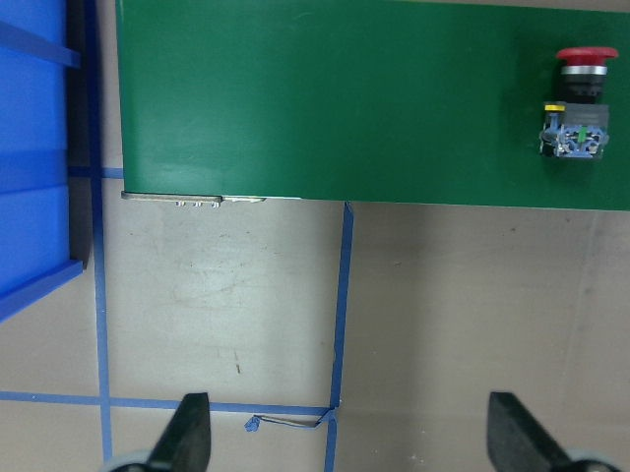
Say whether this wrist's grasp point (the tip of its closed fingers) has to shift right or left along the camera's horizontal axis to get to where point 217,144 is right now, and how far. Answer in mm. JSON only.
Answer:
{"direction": "left", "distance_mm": 90}

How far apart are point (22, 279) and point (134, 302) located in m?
0.111

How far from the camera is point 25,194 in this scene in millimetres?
356

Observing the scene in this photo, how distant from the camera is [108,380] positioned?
47.2 cm

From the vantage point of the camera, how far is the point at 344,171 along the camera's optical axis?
35.7cm

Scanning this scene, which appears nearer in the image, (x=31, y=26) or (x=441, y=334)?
(x=31, y=26)

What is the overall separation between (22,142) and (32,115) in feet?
0.081

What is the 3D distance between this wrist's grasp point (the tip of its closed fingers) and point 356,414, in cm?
35.0

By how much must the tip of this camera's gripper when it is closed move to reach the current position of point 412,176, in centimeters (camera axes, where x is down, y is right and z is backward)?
(-10.6, 6.2, -19.8)

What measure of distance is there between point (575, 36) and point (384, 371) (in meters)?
0.341

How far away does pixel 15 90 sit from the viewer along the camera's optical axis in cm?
33.2

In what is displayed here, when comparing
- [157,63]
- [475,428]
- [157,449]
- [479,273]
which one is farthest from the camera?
[475,428]

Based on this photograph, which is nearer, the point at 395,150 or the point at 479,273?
the point at 395,150

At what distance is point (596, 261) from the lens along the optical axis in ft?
1.479

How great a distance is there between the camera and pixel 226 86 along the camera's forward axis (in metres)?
0.344

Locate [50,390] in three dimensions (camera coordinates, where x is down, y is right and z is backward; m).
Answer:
(0.159, -0.278, -0.474)

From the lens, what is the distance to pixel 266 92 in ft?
1.132

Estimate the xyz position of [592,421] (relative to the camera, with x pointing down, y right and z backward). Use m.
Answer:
(0.198, 0.295, -0.489)

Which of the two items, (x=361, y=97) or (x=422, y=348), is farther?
(x=422, y=348)

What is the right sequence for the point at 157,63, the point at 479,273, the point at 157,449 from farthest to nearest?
1. the point at 479,273
2. the point at 157,63
3. the point at 157,449

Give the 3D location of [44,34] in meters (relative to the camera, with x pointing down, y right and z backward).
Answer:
(-0.161, -0.216, -0.359)

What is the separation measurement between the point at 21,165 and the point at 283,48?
0.219m

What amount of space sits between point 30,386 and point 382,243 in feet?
1.288

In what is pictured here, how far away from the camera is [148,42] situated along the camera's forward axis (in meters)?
0.336

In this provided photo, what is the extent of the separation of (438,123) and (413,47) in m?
0.059

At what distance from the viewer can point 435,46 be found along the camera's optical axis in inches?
13.36

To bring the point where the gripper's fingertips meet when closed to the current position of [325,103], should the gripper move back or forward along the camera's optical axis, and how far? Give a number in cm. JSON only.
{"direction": "forward", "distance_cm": 18.7}
